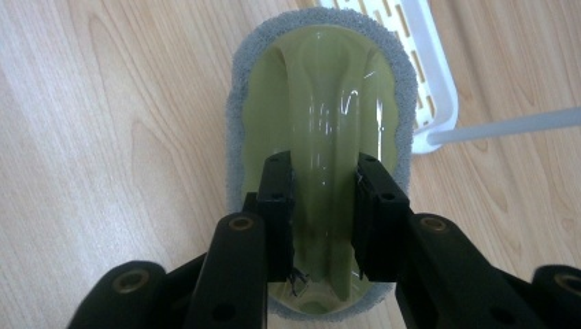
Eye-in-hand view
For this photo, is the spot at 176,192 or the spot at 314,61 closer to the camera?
spot at 314,61

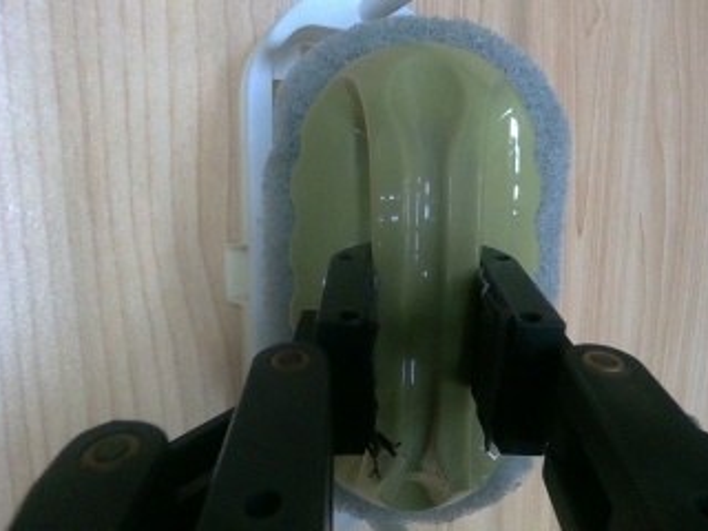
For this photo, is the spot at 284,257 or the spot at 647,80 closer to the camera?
spot at 284,257

